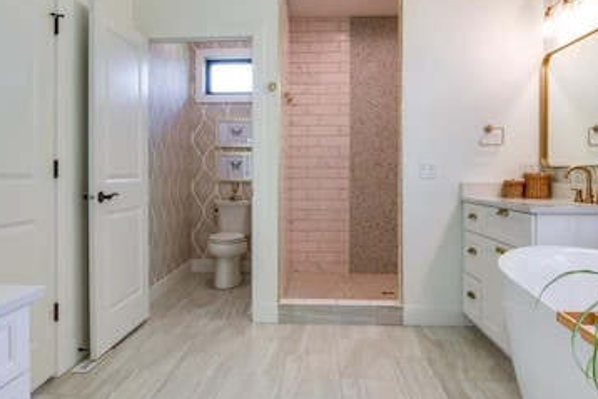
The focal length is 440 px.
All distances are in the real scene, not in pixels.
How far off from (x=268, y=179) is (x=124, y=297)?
1204 mm

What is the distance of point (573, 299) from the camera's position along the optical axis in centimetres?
204

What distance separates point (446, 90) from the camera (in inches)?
122

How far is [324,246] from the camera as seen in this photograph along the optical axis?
4.53 meters

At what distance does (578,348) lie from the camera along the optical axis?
1.31 metres

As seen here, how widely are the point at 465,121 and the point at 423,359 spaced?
1.60 meters

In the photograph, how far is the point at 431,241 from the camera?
10.3ft

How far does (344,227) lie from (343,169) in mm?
591

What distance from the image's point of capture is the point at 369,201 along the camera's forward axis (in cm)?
452

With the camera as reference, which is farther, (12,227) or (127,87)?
(127,87)

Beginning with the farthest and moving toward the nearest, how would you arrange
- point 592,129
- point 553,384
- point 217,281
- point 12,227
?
point 217,281, point 592,129, point 12,227, point 553,384

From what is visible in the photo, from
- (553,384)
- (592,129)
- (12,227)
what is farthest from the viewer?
(592,129)

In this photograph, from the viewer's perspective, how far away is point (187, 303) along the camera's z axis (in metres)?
3.58

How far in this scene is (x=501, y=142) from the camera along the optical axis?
310cm

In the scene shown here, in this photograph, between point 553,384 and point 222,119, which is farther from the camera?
point 222,119

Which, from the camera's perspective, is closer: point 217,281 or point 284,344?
point 284,344

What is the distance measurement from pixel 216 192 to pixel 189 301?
4.47 feet

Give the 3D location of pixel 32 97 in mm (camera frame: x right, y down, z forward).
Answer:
(-1256, -481, 1982)

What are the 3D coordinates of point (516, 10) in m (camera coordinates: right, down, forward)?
(1.48, -1.30, 3.05)

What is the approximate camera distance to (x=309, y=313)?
10.4 ft

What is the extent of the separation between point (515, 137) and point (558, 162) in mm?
328

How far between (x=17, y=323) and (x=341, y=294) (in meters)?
2.78

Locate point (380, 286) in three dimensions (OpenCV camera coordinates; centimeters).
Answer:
(69, 74, 395)
